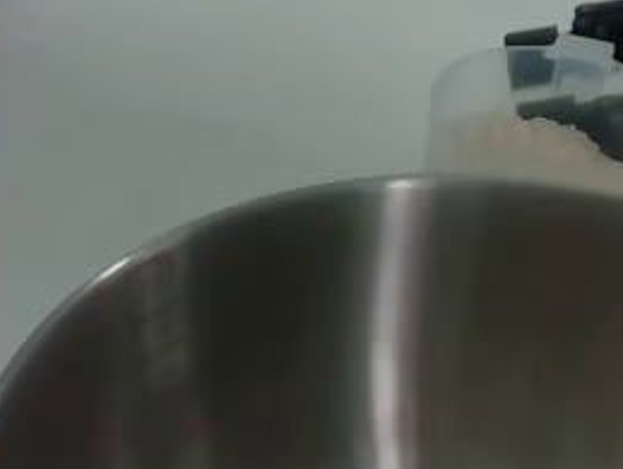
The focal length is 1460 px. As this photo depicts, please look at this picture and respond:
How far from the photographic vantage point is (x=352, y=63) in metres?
0.57

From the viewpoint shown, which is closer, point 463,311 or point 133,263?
point 133,263

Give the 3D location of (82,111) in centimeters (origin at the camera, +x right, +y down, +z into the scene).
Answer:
(-8.3, -4.5, 52.6)

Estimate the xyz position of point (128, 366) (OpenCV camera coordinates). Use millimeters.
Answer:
(-39, 28, 311)

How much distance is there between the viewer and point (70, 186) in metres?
0.49

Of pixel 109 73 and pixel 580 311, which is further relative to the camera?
pixel 109 73

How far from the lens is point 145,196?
0.49m

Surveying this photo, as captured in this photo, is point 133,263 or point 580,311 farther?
point 580,311

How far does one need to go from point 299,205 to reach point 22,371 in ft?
0.27

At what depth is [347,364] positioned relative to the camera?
13.84 inches

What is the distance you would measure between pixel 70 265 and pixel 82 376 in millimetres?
159

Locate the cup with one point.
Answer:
(491,119)

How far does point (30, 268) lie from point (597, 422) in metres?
0.18

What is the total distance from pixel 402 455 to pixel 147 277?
8.8 centimetres

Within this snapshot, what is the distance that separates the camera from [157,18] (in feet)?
1.93

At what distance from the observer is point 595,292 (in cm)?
35.6

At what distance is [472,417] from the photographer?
363 mm

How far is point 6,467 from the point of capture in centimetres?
27.1
